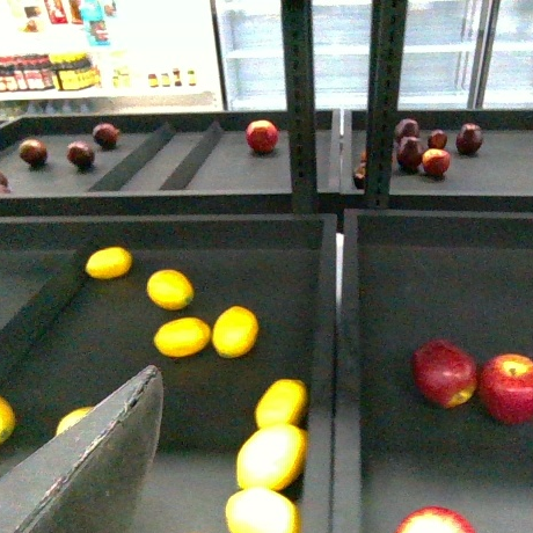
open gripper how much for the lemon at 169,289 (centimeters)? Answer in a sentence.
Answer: The true width of the lemon at 169,289 is 7.6 centimeters.
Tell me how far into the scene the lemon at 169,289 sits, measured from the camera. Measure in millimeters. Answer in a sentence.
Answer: The depth of the lemon at 169,289 is 787 millimeters.
